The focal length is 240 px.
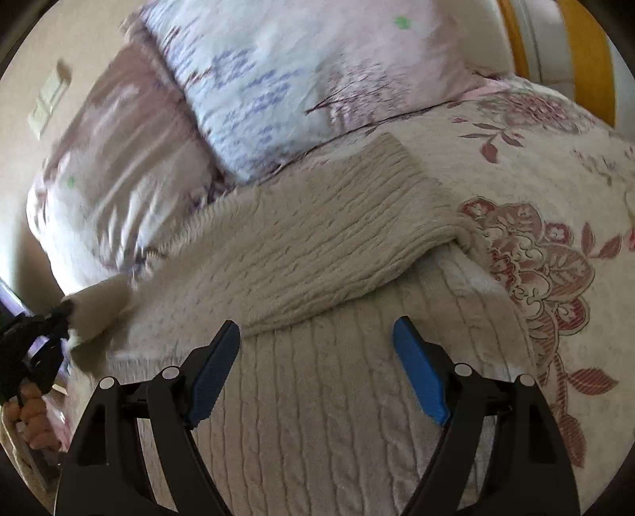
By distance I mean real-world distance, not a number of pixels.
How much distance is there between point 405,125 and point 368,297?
9.57 inches

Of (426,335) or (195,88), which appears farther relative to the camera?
(195,88)

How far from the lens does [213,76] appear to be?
0.742ft

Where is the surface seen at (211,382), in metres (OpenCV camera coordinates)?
(-0.039, 0.046, 0.076)

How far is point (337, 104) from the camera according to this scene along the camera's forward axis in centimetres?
26.0

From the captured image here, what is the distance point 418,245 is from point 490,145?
0.167 m

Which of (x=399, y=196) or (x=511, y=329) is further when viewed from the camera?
(x=399, y=196)

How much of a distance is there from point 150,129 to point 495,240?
0.408 m

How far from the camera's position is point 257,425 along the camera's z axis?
0.114 metres

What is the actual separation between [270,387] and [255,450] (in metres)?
0.041

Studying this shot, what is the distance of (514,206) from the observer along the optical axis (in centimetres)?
13.0

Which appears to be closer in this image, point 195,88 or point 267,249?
point 267,249

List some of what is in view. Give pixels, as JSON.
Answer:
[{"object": "beige cable-knit sweater", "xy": [318, 254]}, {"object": "floral quilt", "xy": [556, 246]}]

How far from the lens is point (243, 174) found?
31.4 cm

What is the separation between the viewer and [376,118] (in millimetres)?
281

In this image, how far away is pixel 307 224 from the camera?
205 mm

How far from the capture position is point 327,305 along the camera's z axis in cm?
14.3

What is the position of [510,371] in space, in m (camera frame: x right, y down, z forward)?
(0.087, 0.051, 0.075)
